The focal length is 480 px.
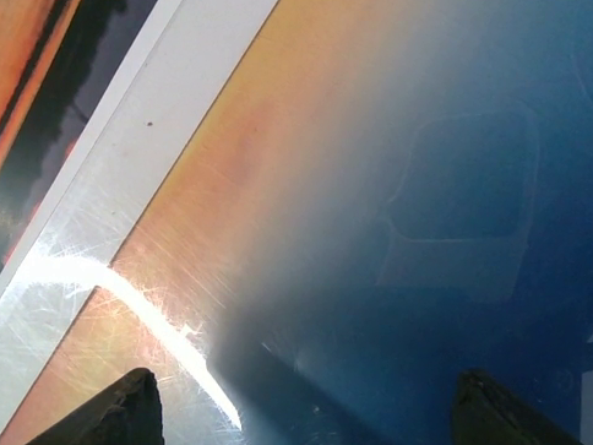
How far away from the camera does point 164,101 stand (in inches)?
4.34

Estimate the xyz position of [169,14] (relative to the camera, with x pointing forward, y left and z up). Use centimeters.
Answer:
(10.9, 2.9, 4.7)

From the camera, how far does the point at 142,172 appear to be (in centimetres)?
11.3

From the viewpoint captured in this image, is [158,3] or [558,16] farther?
[158,3]

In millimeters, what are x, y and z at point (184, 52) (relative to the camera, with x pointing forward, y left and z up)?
(108, 25, 38)

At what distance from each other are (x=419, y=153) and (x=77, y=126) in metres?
0.081

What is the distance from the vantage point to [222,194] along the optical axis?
108 millimetres

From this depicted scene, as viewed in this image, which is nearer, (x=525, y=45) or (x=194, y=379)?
(x=525, y=45)

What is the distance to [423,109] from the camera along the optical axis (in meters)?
0.095

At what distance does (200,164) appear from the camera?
10.9 cm

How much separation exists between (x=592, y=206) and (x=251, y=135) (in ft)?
0.226

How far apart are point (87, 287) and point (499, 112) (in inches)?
4.01

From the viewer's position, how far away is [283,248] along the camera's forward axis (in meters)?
0.105

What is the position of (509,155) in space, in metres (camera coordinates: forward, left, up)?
(0.091, -0.041, 0.013)

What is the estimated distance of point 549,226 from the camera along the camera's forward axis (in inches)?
3.56

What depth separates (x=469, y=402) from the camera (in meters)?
0.084

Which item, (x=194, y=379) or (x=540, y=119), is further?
(x=194, y=379)

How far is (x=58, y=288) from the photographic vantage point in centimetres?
12.1

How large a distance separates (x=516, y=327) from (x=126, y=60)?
0.339 feet

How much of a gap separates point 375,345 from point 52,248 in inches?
3.28

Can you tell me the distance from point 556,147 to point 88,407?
9.3 centimetres
